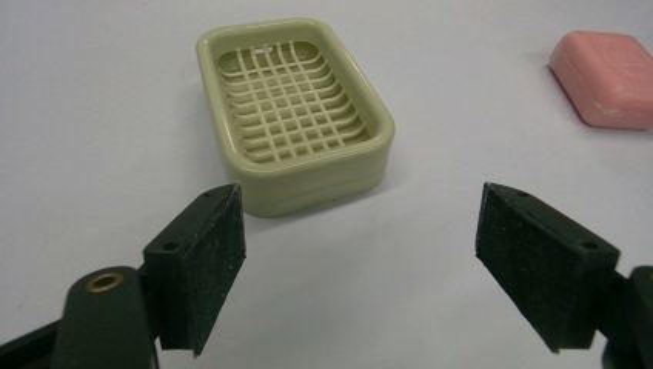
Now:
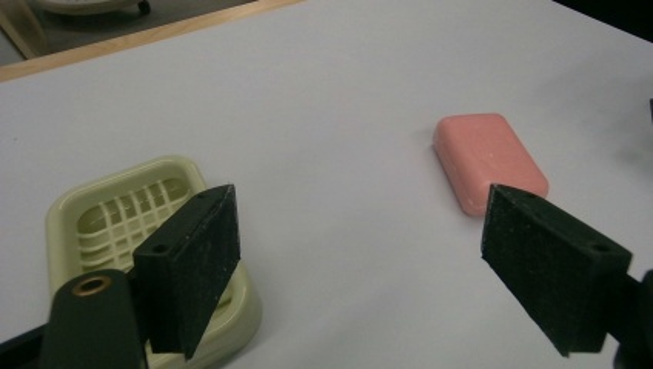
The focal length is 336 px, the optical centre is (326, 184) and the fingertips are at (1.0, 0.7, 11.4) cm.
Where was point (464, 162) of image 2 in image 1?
[594, 69]
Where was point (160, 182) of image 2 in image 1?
[292, 42]
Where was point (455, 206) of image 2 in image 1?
[573, 117]
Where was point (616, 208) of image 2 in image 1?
out of view
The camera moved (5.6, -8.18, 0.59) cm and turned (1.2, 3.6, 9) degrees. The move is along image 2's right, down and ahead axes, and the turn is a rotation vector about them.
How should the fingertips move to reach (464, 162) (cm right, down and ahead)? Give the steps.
Same point in image 1: (594, 69)
Lens distortion: small
Without the rotation = (594, 69) rotated by (-1.2, -3.6, -9) degrees = (540, 45)
Parallax in y = 45 - 162 = -117 px
Pixels from centre = 45 - 184 = -139 px
Depth = (focal length × move down - pixels from centre × move ahead) / parallax = (336 × (-8.18) - (-139) × 0.59) / (-117) = (-2748.48 - (-82.01)) / (-117) = -2666.47 / (-117) = 22.8 cm
Right of the camera = (x - centre x) × depth / focal length = (464 - 326) × 22.8 / 336 = 9.4 cm
Down from the camera = (y - centre y) × depth / focal length = (162 - 184) × 22.8 / 336 = -1.5 cm
Offset = (right, down, depth) - fingertips = (9.4, -1.5, 22.8) - (1.0, 0.7, 11.4) = (8.4, -2.2, 11.4) cm
Is that point where the fingertips would close? no
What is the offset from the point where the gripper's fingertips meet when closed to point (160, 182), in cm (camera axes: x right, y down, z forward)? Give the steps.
Same point in image 1: (292, 42)
Lens distortion: small
Without the rotation = (292, 42) rotated by (-1.2, -3.6, -9) degrees = (250, 57)
Parallax in y = 57 - 182 = -125 px
Pixels from centre = 57 - 184 = -127 px
Depth = (focal length × move down - pixels from centre × move ahead) / parallax = (336 × (-8.18) - (-127) × 0.59) / (-125) = (-2748.48 - (-74.93)) / (-125) = -2673.55 / (-125) = 21.4 cm
Right of the camera = (x - centre x) × depth / focal length = (160 - 326) × 21.4 / 336 = -10.6 cm
Down from the camera = (y - centre y) × depth / focal length = (182 - 184) × 21.4 / 336 = -0.1 cm
Offset = (right, down, depth) - fingertips = (-10.6, -0.1, 21.4) - (1.0, 0.7, 11.4) = (-11.6, -0.8, 10.0) cm
Is that point where the fingertips would close? no
